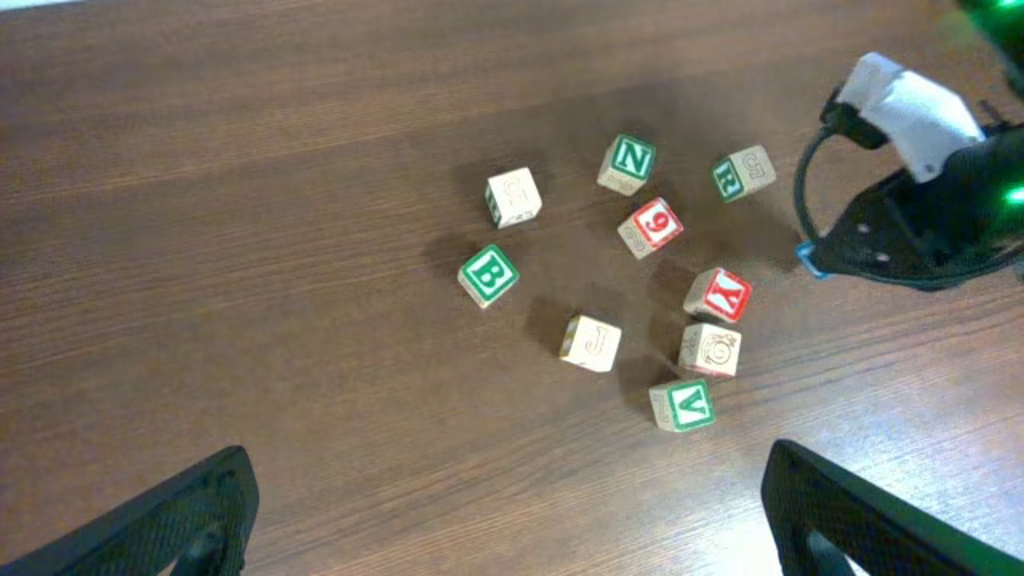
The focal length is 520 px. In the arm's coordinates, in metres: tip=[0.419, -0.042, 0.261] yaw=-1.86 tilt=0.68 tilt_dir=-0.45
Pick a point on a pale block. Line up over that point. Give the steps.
Pale block: at (709, 351)
Where the gripper would land: (461, 418)
Gap right in the picture ≈ 0.171 m
Gap up in the picture ≈ 0.048 m
Picture right, in the arm's axes = (cos(yaw), sin(yaw)) = (cos(-1.86), sin(-1.86)) = (-0.285, -0.958)
Picture up, in the arm's axes = (-sin(yaw), cos(yaw)) = (0.958, -0.285)
Move = gap right × picture right + gap up × picture up = 0.171 × (-0.285, -0.958) + 0.048 × (0.958, -0.285) = (-0.003, -0.177) m
Goal = tip + move = (0.419, -0.042) + (-0.003, -0.177) = (0.416, -0.219) m
Length of the move = √((-0.003)² + (-0.177)²) = 0.177 m
Lined up to begin with (within 0.02 m)? 0.177 ≥ 0.02, so no
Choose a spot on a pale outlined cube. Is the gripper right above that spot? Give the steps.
Pale outlined cube: at (592, 341)
Where the gripper would land: (461, 418)
Gap right in the picture ≈ 0.086 m
Gap up in the picture ≈ 0.053 m
Picture right, in the arm's axes = (cos(yaw), sin(yaw)) = (cos(-1.86), sin(-1.86)) = (-0.285, -0.958)
Picture up, in the arm's axes = (-sin(yaw), cos(yaw)) = (0.958, -0.285)
Move = gap right × picture right + gap up × picture up = 0.086 × (-0.285, -0.958) + 0.053 × (0.958, -0.285) = (0.026, -0.097) m
Goal = tip + move = (0.419, -0.042) + (0.026, -0.097) = (0.445, -0.139) m
Length of the move = √(0.026² + (-0.097)²) = 0.100 m
Lined up (within 0.02 m)? 0.100 ≥ 0.02, so no
